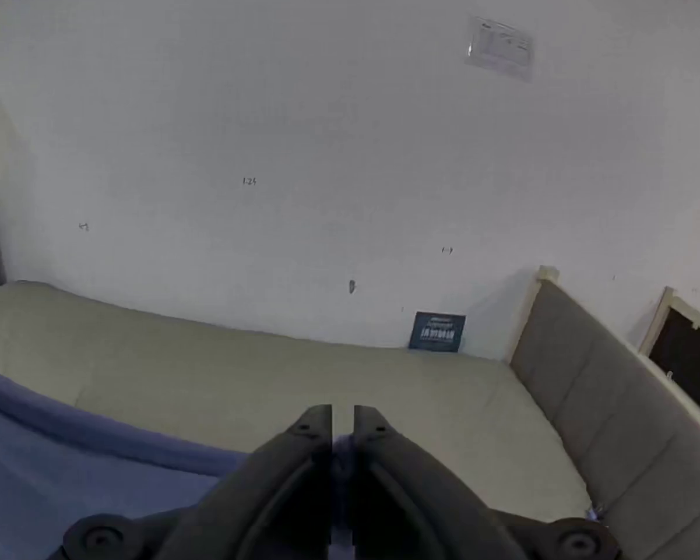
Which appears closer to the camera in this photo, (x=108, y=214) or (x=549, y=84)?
(x=549, y=84)

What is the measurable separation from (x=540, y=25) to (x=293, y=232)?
1014mm

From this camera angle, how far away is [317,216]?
93.4cm

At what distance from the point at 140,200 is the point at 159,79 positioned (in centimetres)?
38.1

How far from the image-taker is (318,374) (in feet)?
2.887

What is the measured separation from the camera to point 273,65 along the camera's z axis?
76.3cm

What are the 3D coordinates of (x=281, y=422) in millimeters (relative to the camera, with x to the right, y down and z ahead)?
(-153, 322, 698)

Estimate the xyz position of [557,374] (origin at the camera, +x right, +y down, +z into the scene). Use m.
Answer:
(0.558, 0.259, 0.762)

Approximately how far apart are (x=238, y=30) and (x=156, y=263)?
760 millimetres

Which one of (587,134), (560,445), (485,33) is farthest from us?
(587,134)

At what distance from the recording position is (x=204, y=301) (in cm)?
102.1

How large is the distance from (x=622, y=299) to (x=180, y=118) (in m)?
1.741

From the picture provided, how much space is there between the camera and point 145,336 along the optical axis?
88.1cm

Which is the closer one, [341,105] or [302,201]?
[341,105]

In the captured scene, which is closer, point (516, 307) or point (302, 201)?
point (302, 201)

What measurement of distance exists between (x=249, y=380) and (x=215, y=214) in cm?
48.6

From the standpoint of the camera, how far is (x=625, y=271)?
3.373ft

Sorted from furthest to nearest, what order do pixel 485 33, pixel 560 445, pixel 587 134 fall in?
1. pixel 587 134
2. pixel 485 33
3. pixel 560 445

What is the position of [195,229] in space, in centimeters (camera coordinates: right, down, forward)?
(-47.0, -15.1, 93.2)

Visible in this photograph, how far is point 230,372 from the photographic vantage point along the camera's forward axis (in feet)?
2.699

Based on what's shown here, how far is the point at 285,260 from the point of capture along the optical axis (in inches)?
38.64

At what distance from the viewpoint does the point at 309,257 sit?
97.9 centimetres

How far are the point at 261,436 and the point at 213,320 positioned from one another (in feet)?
1.712
